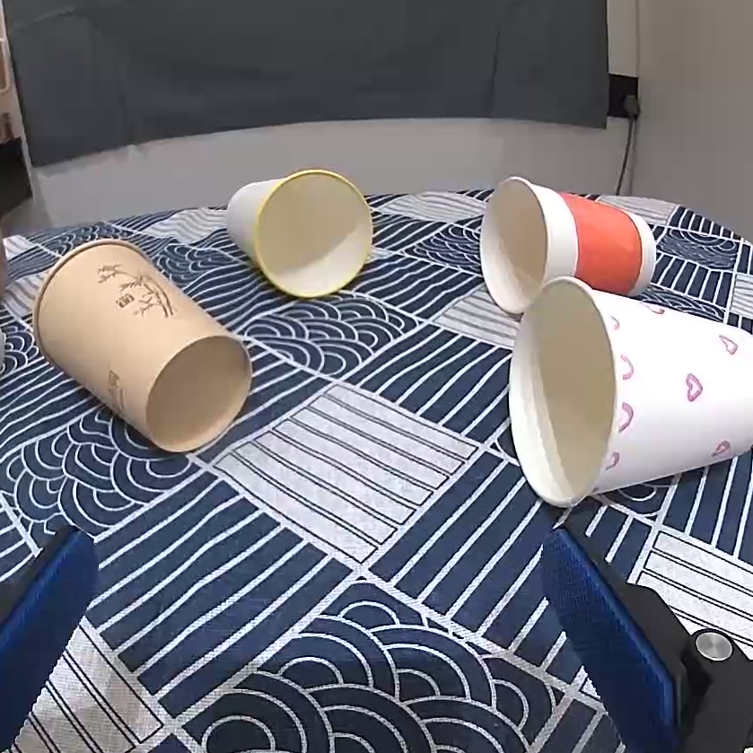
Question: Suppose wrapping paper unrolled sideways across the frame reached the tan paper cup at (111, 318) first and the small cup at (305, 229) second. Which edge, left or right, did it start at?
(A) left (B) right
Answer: A

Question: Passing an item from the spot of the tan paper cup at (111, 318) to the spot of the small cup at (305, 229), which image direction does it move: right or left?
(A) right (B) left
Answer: A

